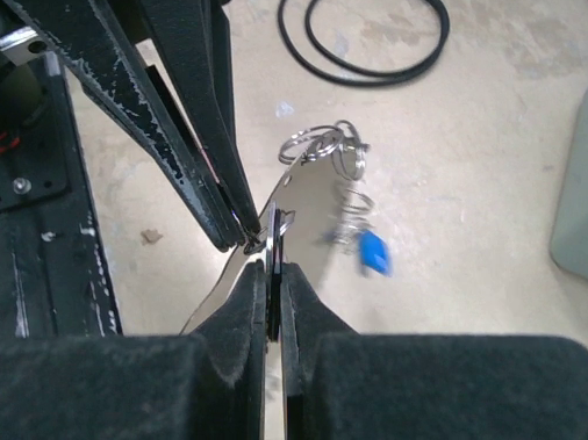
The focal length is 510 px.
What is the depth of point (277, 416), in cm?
7.3
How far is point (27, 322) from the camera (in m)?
0.36
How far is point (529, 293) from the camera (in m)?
0.38
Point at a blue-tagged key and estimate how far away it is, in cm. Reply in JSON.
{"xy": [372, 247], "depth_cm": 38.8}
